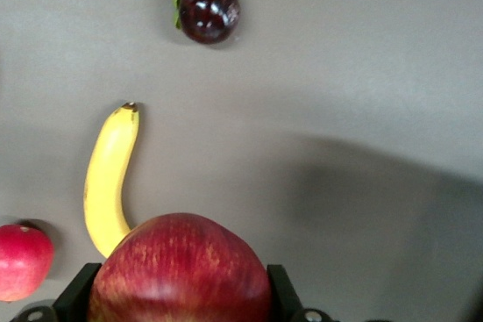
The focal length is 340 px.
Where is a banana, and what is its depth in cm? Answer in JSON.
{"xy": [109, 176], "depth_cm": 34.7}
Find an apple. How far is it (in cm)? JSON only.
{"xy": [181, 290], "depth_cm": 11.3}
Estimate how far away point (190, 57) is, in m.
0.35
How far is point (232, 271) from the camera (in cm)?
12.1
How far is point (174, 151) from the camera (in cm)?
37.9
